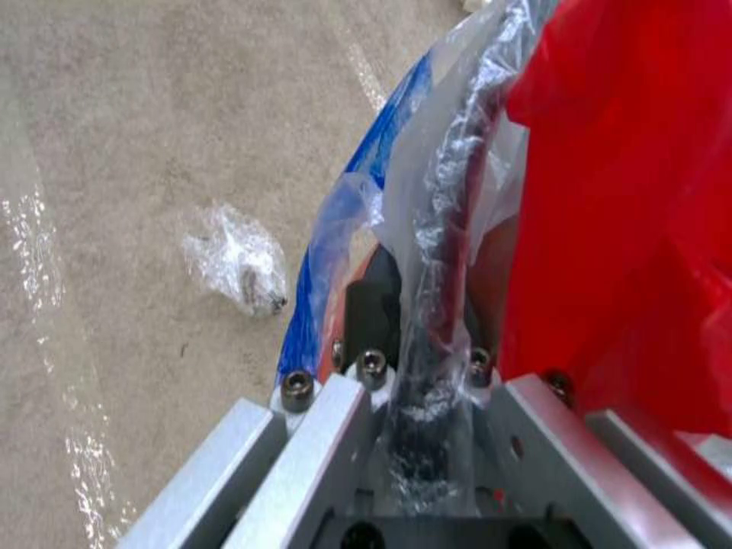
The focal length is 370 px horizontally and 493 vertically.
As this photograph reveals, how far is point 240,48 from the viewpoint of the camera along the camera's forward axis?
64.0 centimetres

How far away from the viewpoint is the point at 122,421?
1.323ft

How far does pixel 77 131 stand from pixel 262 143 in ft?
0.793

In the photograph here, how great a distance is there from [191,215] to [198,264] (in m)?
0.070

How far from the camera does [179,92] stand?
1.862 ft

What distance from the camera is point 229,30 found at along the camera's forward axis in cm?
64.5

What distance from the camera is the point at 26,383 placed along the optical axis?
0.385 m

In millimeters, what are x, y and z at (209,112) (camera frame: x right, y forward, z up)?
(-242, 574, 187)

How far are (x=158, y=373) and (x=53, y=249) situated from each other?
0.166 metres

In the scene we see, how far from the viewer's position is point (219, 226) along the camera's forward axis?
46.2 cm

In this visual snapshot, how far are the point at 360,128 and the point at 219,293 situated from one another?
338mm

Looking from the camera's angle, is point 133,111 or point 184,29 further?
point 184,29

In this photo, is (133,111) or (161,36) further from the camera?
(161,36)

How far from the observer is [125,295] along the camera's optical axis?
446mm

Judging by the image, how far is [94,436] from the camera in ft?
1.281

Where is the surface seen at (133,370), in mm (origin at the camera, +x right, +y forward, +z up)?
(-266, 423, -83)

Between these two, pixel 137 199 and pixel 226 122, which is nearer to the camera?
pixel 137 199
